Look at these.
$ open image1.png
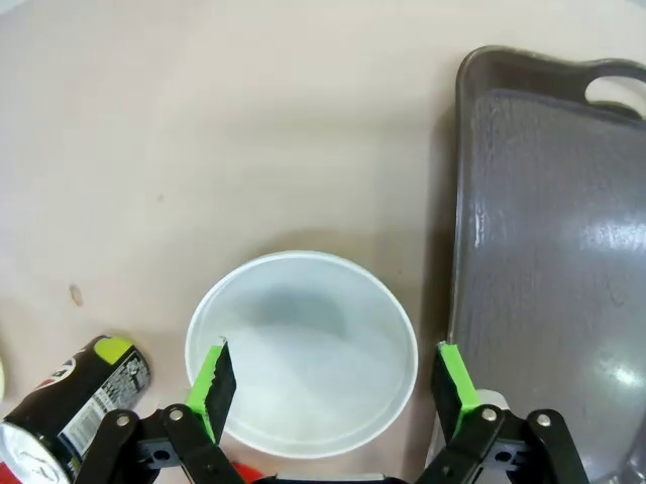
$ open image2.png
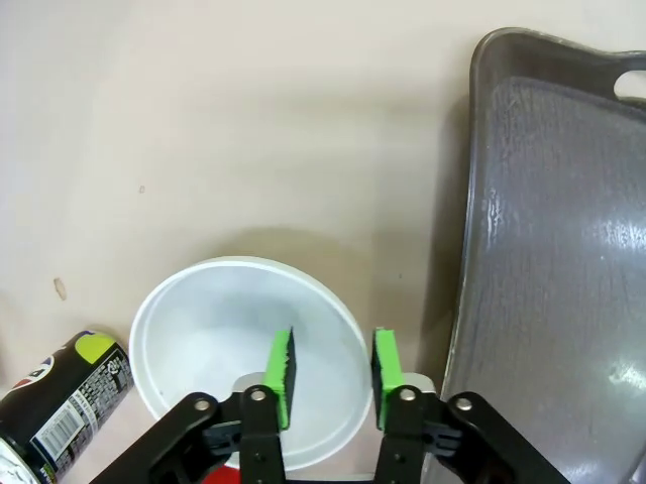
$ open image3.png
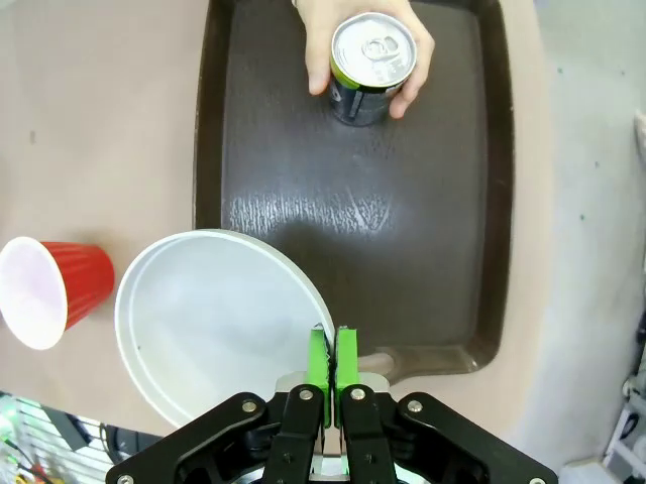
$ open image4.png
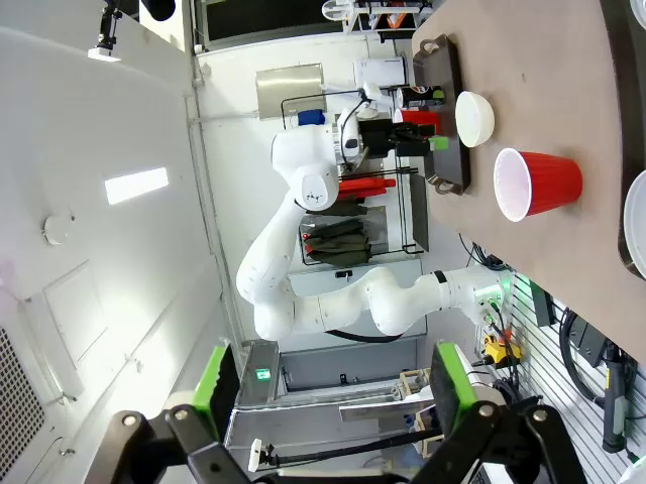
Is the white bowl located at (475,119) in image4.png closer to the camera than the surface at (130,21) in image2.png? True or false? false
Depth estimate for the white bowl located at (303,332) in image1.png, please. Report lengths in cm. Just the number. 21.5
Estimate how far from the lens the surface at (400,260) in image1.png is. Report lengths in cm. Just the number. 20.9
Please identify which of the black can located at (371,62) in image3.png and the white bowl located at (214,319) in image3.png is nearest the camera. white bowl
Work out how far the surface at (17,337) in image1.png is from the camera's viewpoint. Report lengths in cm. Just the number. 21.9
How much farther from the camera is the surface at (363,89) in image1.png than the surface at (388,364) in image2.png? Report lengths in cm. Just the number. 7.6
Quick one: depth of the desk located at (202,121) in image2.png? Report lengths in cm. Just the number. 17.3
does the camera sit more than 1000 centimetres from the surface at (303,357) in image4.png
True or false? false
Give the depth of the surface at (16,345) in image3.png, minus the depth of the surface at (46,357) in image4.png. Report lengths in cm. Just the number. -95.2
